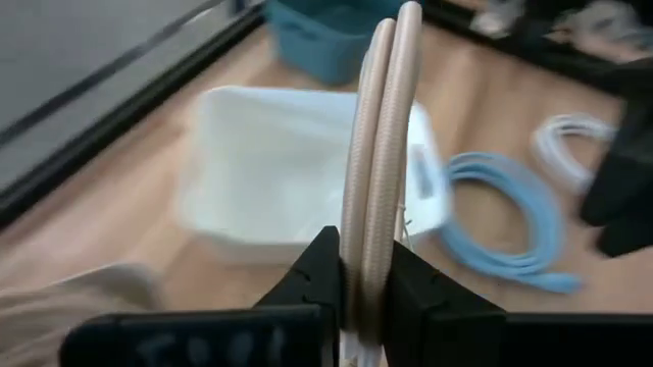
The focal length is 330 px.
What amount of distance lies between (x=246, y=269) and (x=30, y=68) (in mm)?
1866

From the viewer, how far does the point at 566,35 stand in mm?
547

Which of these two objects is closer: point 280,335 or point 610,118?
point 280,335

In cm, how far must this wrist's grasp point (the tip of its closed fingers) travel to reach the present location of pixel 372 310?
3.4

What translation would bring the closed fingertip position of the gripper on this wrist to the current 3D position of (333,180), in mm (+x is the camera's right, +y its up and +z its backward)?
(-7, 25, -228)

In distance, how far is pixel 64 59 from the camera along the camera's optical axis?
156.5 cm

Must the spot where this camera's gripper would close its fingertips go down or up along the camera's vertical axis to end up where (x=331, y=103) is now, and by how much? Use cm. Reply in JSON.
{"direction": "up", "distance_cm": 9.7}

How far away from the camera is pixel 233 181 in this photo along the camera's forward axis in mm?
320

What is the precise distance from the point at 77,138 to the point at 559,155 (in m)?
0.535

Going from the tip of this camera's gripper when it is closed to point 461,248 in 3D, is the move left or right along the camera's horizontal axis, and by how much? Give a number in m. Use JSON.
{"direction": "right", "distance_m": 0.111}

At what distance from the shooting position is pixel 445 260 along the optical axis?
1.009 ft

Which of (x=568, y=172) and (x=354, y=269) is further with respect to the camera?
(x=568, y=172)

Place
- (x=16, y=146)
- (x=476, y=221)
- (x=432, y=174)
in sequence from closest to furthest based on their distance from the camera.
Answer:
(x=432, y=174), (x=476, y=221), (x=16, y=146)

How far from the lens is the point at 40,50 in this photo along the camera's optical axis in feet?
4.925

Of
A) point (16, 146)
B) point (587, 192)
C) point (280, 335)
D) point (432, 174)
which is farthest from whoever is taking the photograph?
point (16, 146)

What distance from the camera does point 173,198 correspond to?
1.007 feet

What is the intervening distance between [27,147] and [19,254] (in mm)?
1468

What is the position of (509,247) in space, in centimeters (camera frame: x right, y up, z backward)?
(17.8, -6.0, -32.4)

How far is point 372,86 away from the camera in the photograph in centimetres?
7.8

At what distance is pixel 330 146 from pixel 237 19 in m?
0.257

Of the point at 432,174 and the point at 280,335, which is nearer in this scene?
the point at 280,335

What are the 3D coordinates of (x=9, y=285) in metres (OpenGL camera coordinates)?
(-0.242, -0.075, -0.248)

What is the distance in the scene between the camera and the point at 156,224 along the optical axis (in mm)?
290

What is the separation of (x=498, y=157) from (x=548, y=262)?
13.2 centimetres

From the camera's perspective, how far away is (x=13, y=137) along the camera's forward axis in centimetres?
135.3

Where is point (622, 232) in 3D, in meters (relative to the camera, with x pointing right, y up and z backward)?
(0.147, -0.023, -0.164)

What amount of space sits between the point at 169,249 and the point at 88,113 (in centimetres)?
156.4
